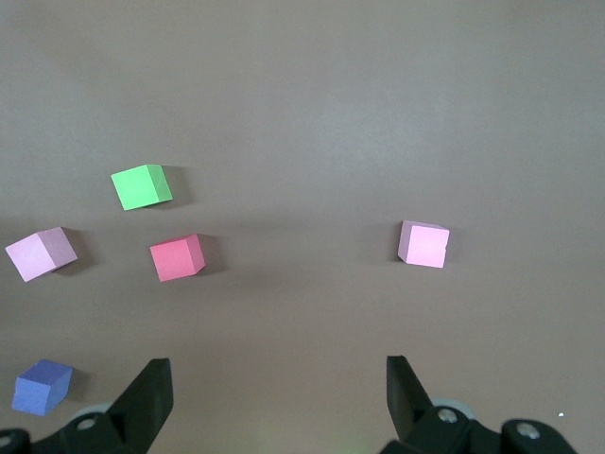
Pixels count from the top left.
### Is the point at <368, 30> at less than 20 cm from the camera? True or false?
false

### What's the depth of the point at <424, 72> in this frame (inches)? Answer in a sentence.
Relative to the camera, the point at <424, 72> sits at a depth of 23.0 in.

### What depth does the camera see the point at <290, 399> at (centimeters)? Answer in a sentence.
Along the camera's viewing axis, the point at <290, 399> is 68.6 cm out.

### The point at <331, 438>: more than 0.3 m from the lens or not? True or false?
true

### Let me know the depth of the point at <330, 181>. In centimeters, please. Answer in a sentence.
From the viewpoint of this photo, the point at <330, 181> is 61.5 cm away.

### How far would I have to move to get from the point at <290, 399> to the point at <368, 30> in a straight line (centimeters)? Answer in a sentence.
distance from the point at <290, 399> to the point at <368, 30> is roughly 65.7 cm

